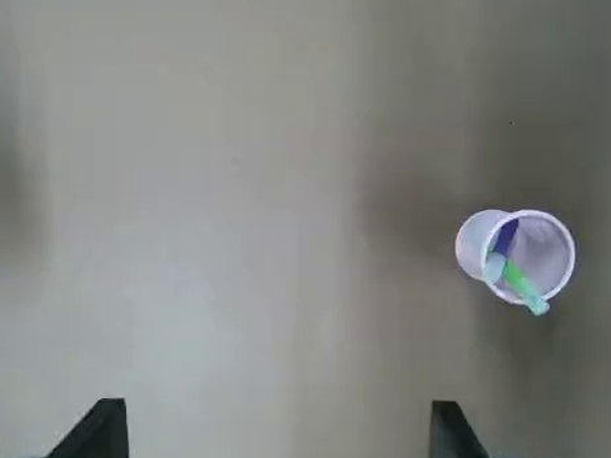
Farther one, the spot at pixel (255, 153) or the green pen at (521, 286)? the spot at pixel (255, 153)
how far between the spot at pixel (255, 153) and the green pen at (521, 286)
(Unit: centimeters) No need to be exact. 30 cm
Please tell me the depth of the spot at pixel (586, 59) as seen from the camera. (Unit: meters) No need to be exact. 0.56 m
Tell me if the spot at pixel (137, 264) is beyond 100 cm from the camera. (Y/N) N
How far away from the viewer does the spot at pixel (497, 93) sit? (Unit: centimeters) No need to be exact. 56 cm
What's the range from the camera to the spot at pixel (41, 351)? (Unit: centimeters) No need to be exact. 58 cm
